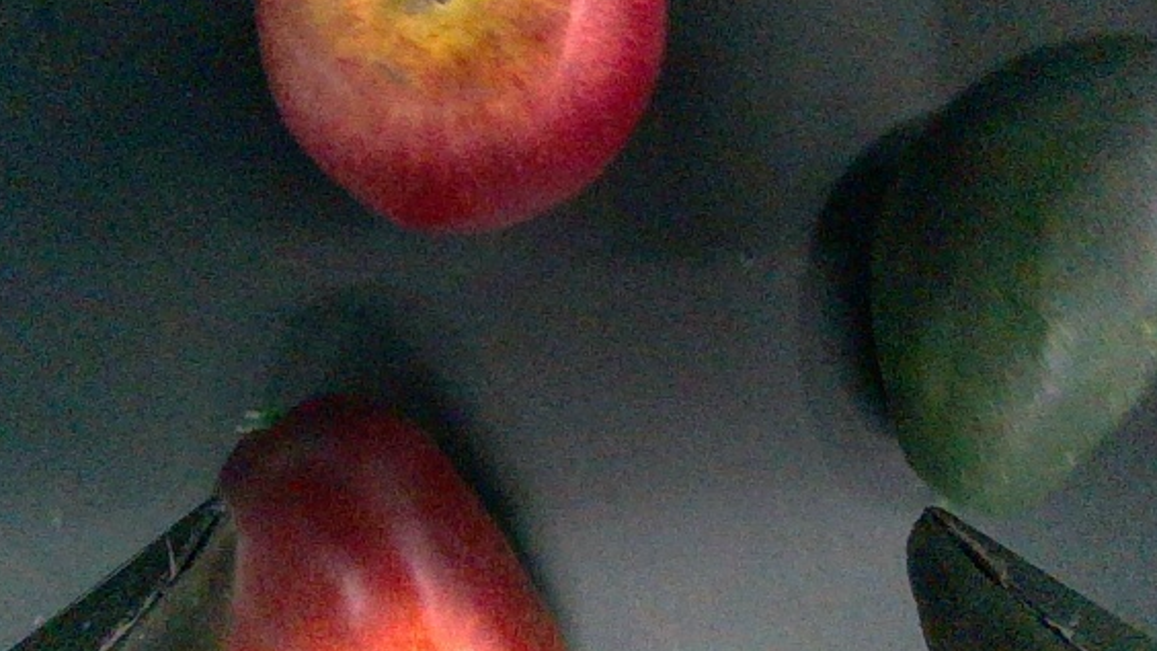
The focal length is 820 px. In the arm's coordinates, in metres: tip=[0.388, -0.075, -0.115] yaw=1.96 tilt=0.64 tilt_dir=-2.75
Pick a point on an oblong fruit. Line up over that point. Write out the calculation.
Oblong fruit: pixel (403, 647)
Going straight down, the gripper lands at: (535, 487)
Gap right in the image ~ -0.025 m
Gap up in the image ~ -0.027 m
Image right, in the arm's axes = (cos(yaw), sin(yaw)) = (cos(1.96), sin(1.96)) = (-0.379, 0.925)
Image up, in the arm's axes = (-sin(yaw), cos(yaw)) = (-0.925, -0.379)
Move = gap right * image right + gap up * image up = -0.025 * (-0.379, 0.925) + (-0.027) * (-0.925, -0.379) = (0.034, -0.013) m
New position = tip + move = (0.388, -0.075) + (0.034, -0.013) = (0.422, -0.088) m
Length of the move = sqrt(0.034**2 + (-0.013)**2) = 0.036 m
Lined up to begin with (within 0.02 m)? 0.036 >= 0.02, so no
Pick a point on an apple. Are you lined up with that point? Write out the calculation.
Apple: pixel (462, 27)
Going straight down, the gripper lands at: (535, 487)
Gap right in the image ~ -0.016 m
Gap up in the image ~ 0.078 m
Image right, in the arm's axes = (cos(yaw), sin(yaw)) = (cos(1.96), sin(1.96)) = (-0.379, 0.925)
Image up, in the arm's axes = (-sin(yaw), cos(yaw)) = (-0.925, -0.379)
Move = gap right * image right + gap up * image up = -0.016 * (-0.379, 0.925) + 0.078 * (-0.925, -0.379) = (-0.066, -0.044) m
New position = tip + move = (0.388, -0.075) + (-0.066, -0.044) = (0.322, -0.119) m
Length of the move = sqrt((-0.066)**2 + (-0.044)**2) = 0.079 m
Lined up (within 0.02 m)? 0.079 >= 0.02, so no
